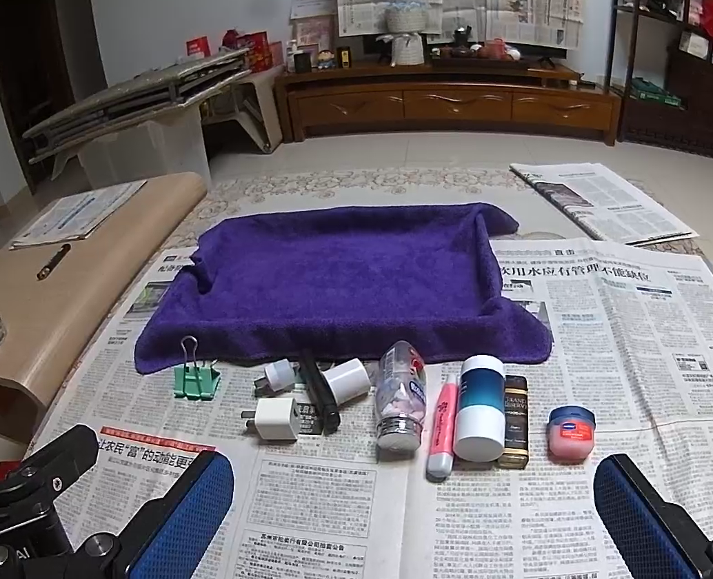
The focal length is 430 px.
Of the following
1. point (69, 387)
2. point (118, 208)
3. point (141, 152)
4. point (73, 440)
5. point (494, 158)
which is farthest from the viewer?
point (494, 158)

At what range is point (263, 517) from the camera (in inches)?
10.11

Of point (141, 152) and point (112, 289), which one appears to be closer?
point (112, 289)

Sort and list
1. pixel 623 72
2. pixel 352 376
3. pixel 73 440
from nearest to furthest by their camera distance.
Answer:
pixel 73 440, pixel 352 376, pixel 623 72

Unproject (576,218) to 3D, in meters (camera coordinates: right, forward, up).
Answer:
(0.286, 0.504, 0.100)

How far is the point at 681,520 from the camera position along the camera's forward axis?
2.34 inches

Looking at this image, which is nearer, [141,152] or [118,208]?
[118,208]

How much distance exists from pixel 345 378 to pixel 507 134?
2.077 meters

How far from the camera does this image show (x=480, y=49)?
1.811 m

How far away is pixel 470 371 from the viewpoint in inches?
11.65

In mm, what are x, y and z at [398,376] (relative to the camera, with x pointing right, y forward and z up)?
(29, 298, -62)

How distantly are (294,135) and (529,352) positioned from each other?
212.4cm

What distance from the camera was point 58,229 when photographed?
2.041ft

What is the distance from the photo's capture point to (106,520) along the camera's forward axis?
25.9cm

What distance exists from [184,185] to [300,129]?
1652mm

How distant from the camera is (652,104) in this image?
5.821ft

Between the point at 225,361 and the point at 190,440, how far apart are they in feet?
0.285

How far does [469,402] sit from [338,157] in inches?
71.34

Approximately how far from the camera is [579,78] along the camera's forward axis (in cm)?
179.5

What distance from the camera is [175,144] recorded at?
4.981 ft

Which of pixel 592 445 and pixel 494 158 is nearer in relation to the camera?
pixel 592 445

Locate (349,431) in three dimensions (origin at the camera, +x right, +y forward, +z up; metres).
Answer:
(-0.006, 0.306, -0.105)

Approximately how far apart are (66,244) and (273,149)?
1.744 metres
